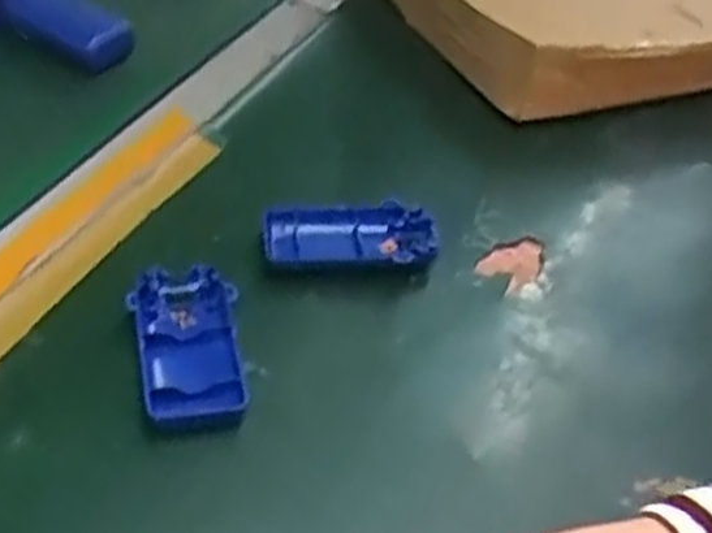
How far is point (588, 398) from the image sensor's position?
1.648ft

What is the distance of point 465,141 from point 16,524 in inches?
19.08

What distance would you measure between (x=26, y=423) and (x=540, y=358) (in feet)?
0.813

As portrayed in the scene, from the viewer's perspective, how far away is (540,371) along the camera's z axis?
49.5 centimetres

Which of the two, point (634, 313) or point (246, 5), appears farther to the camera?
point (246, 5)

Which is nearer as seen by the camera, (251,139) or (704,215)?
(251,139)

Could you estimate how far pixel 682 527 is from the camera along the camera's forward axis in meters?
0.302

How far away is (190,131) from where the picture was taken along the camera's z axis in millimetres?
620

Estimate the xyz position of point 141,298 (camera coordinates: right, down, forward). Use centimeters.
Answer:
(-10.6, 1.6, 49.2)

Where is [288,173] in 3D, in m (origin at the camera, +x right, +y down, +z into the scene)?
(-0.043, -0.059, 0.629)

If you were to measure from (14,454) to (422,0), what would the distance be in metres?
0.470

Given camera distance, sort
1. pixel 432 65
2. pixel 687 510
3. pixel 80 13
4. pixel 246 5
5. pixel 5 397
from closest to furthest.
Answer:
1. pixel 687 510
2. pixel 5 397
3. pixel 80 13
4. pixel 432 65
5. pixel 246 5

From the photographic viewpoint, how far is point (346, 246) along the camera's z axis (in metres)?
0.567

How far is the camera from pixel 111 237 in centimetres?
54.2

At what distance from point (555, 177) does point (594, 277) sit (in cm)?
16.5

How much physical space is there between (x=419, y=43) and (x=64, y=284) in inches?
15.09

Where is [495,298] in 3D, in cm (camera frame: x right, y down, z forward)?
(7.7, 1.8, 54.6)

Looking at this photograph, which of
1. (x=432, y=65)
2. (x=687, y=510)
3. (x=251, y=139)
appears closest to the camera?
(x=687, y=510)

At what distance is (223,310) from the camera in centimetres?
49.1

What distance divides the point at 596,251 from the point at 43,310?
31.3cm

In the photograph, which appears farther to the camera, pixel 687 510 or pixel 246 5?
pixel 246 5

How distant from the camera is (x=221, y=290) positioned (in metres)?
0.498

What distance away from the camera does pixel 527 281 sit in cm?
55.7
